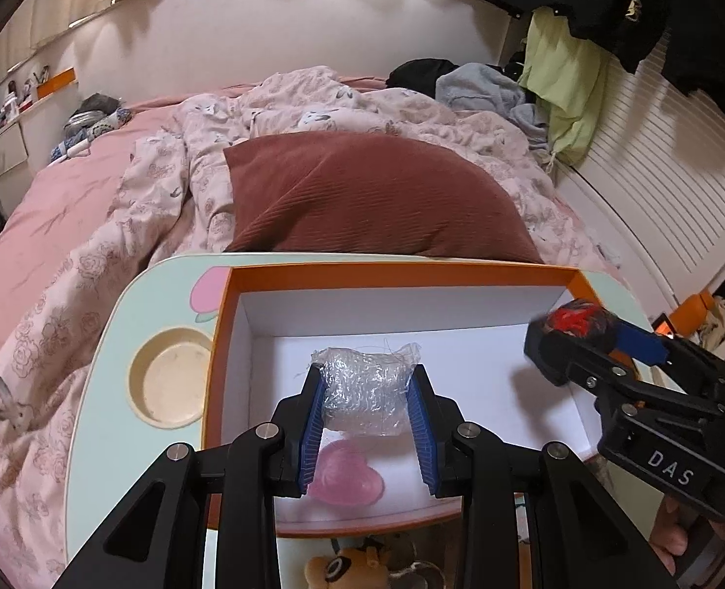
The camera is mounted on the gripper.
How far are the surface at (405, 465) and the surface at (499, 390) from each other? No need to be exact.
About 9 cm.
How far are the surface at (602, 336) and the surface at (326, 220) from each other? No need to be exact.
About 23 cm.
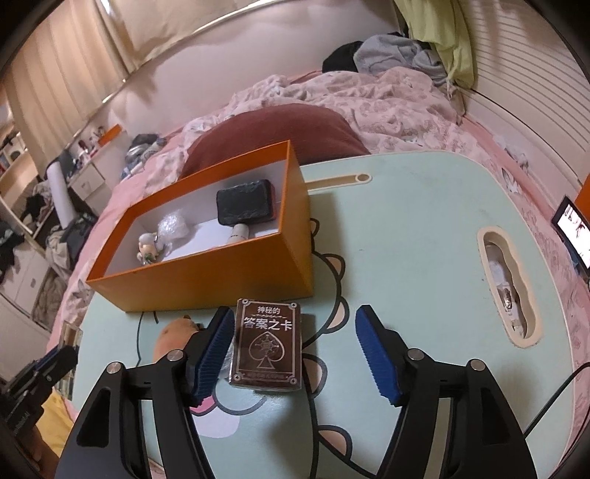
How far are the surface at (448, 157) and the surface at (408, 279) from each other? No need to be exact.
About 19 cm.
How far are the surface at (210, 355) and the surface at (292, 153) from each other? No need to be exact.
About 17 cm.
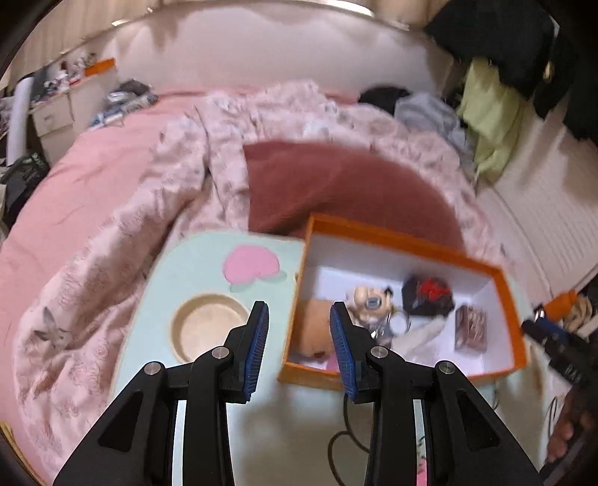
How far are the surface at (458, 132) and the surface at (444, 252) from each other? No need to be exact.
About 94 cm.
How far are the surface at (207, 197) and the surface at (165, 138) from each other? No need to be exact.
About 20 cm.
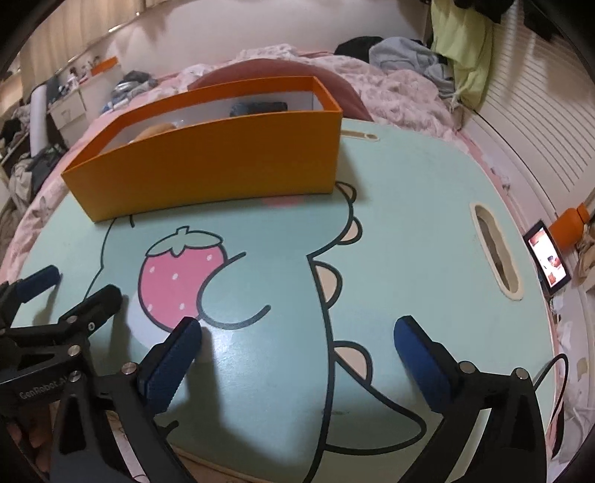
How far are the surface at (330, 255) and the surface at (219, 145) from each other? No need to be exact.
About 10 cm.
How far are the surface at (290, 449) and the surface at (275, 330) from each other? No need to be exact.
About 6 cm.
